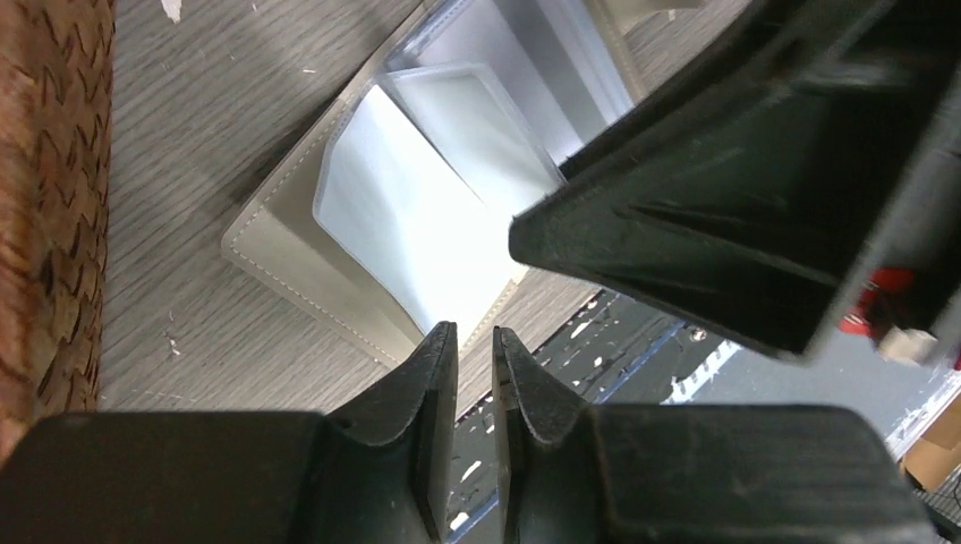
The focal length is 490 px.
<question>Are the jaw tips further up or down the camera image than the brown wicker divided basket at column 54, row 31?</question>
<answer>Down.</answer>
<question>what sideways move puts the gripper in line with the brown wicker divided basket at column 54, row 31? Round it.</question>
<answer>Left 6 cm.</answer>
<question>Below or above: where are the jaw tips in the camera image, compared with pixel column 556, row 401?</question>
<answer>Above.</answer>
